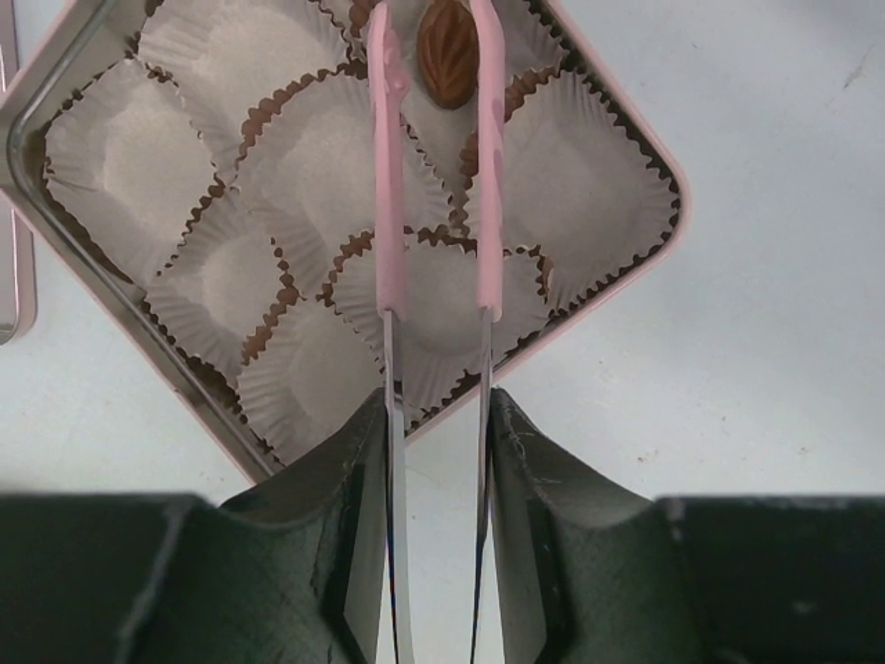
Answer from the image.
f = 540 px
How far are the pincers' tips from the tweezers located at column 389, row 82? roughly 3.6 inches
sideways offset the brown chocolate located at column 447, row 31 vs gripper right: 0.1 inches
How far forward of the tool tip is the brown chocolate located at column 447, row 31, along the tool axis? roughly 4.6 inches
